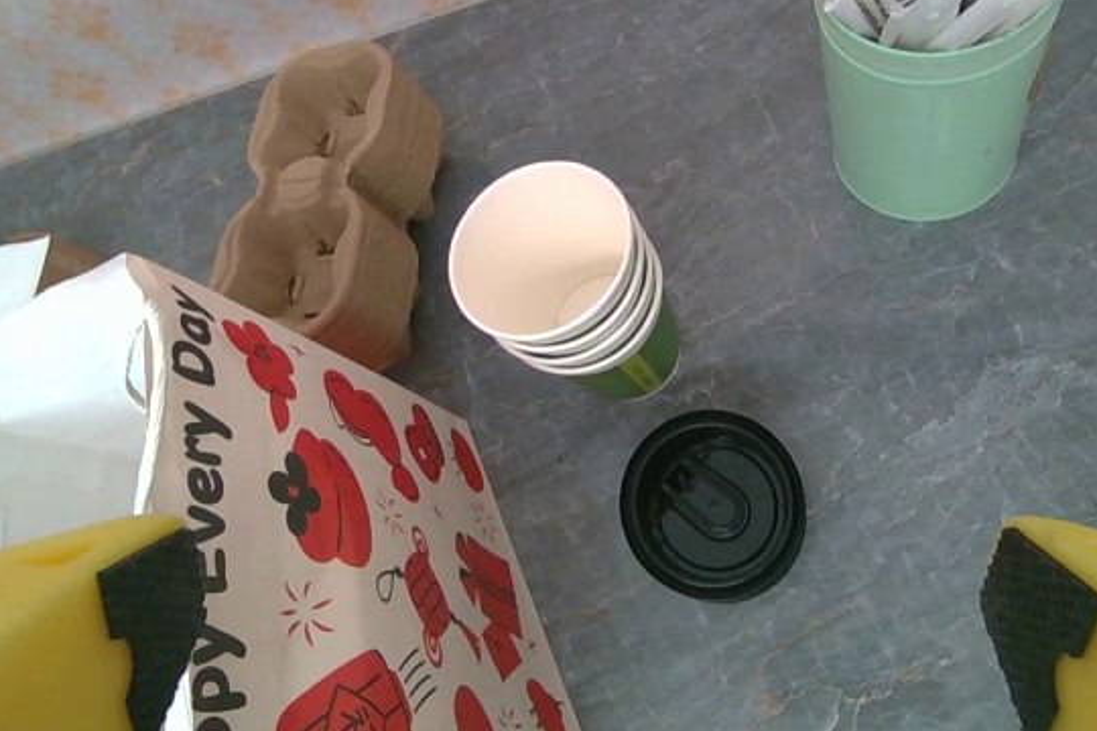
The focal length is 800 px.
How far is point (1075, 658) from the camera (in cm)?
7.7
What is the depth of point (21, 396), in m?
0.32
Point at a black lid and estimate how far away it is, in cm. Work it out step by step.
Pixel: (714, 504)
Edge pixels: (713, 411), (713, 600)
Size in the image = 600 - 411 = 189 px
Real size ≈ 8.9 cm
Distance from the camera = focal length · real size / size in the image = 800 · 8.9 / 189 = 37.7 cm
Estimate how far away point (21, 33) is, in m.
0.68
